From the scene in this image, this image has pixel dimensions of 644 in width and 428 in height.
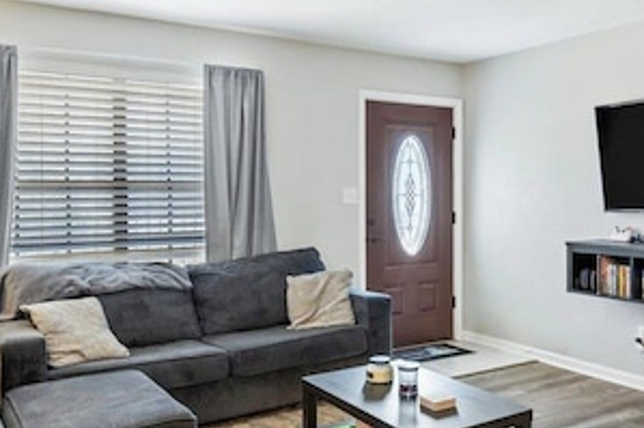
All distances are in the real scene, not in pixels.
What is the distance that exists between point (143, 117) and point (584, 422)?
3.34 meters

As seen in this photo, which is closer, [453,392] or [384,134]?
[453,392]

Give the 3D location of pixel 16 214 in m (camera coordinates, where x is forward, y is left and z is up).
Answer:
(4.27, 1.81, 0.00)

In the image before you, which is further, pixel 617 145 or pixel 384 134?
pixel 384 134

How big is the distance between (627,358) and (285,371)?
229 cm

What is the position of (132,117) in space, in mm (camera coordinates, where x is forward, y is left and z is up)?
(4574, 1219, 639)

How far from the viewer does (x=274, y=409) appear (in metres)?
4.03

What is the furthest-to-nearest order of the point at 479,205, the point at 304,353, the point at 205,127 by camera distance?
1. the point at 479,205
2. the point at 205,127
3. the point at 304,353

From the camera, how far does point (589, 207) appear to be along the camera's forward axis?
458 centimetres

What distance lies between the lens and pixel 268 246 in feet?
15.9

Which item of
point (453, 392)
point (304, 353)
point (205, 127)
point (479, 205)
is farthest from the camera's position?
point (479, 205)

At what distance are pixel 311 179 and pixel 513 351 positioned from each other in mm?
2111

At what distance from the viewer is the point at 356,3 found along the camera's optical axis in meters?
3.97

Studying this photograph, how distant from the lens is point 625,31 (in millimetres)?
4302

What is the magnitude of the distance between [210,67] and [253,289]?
1543 millimetres

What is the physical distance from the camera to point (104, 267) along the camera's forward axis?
4154 mm

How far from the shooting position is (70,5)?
14.0 feet

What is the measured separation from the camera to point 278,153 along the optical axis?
196 inches

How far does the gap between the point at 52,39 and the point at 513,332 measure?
12.8ft

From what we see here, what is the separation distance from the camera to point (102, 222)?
177 inches

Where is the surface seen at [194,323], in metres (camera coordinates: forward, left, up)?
(4.18, 0.75, -0.66)

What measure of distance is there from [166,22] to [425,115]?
2.21 m
